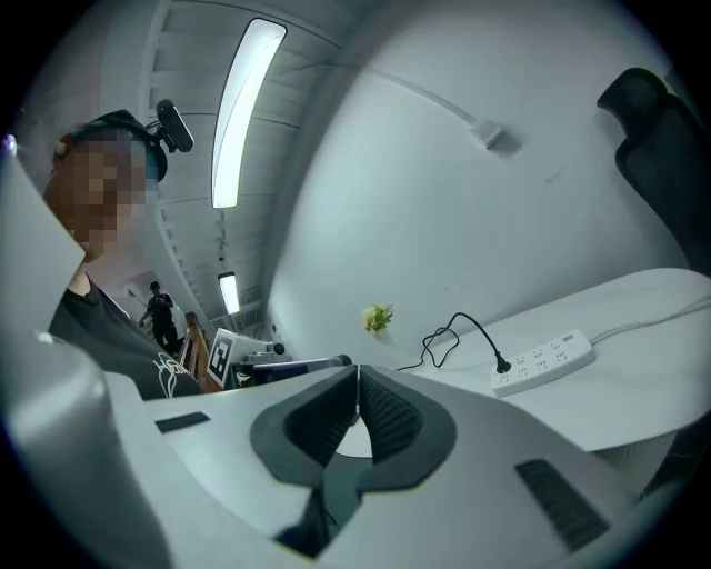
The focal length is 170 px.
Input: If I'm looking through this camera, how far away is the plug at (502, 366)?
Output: about 28.4 cm
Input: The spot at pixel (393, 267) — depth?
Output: about 85.3 cm
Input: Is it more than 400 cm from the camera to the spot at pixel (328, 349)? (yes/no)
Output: no
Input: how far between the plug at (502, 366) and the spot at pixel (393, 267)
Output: about 64.5 cm
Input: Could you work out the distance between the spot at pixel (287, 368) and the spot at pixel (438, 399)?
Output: about 14.1 cm
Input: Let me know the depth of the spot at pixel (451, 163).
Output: about 52.0 cm
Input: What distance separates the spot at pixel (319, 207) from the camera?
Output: about 115.0 cm
